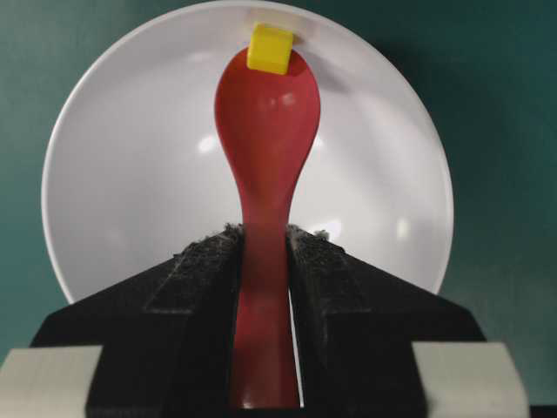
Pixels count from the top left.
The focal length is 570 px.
The spot at (486,318) and the spot at (192,27) differ in depth, and the closer of them is the spot at (192,27).
The segment joining the spot at (399,54) and the spot at (486,318) has a length of one hundred thirty millimetres.
From the camera's viewpoint, the closer of the spot at (531,380) and the spot at (139,52) is the spot at (139,52).
The camera's distance to the spot at (399,54) comes out to two hundred fifty millimetres.
The distance from the camera to the spot at (516,174) is two hundred fifty-four millimetres.
The z-distance from the camera to the spot at (522,27) is two hundred forty millimetres.
